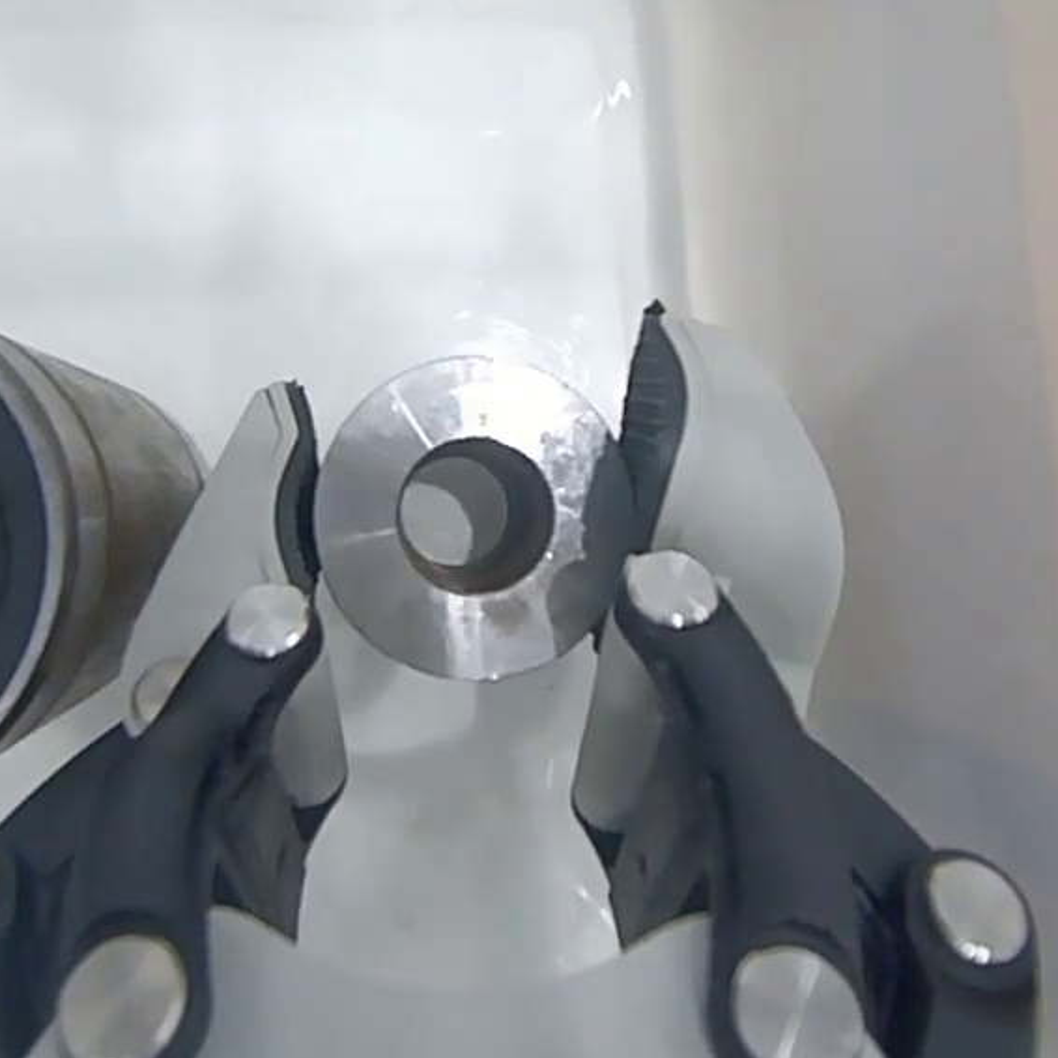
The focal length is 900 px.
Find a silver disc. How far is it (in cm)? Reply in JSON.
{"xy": [470, 494], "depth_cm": 11.2}
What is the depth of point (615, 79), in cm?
16.6
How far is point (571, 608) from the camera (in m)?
0.10
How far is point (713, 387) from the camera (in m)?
0.11
